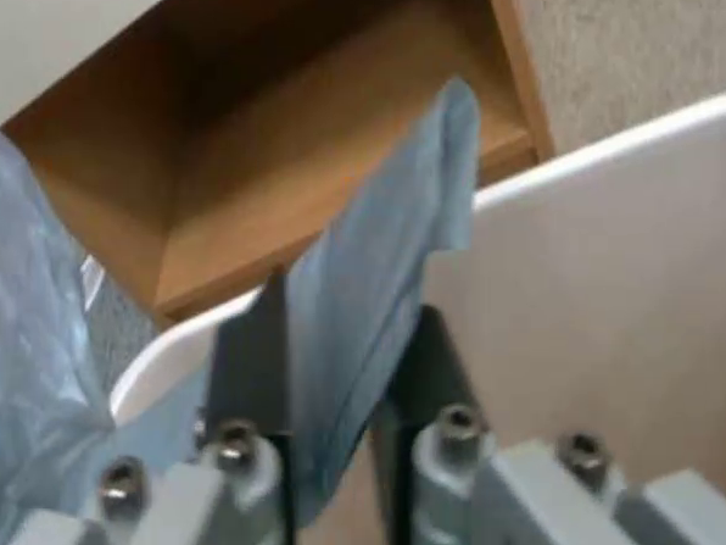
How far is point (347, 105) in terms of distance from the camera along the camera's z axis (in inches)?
23.78

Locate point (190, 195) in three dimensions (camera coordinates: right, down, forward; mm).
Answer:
(-198, -66, 656)

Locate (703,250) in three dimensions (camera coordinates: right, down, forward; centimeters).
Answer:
(10.4, -0.5, 19.8)

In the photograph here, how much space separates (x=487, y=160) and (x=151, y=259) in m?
0.348

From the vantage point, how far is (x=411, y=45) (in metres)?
0.603

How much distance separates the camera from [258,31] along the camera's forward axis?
2.447ft

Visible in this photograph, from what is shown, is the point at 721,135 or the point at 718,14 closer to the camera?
the point at 721,135

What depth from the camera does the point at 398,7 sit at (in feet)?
2.088

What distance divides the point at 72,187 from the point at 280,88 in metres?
0.256

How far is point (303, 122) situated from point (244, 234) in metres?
0.114

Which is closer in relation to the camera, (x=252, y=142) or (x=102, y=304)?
(x=252, y=142)

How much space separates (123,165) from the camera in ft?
1.966

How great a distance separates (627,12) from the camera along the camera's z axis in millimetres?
587

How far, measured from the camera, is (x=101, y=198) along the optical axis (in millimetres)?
550

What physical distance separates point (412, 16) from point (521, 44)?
192 millimetres

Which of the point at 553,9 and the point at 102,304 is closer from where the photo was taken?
the point at 553,9

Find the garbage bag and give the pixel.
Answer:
(374, 270)

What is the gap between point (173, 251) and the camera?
0.624 m
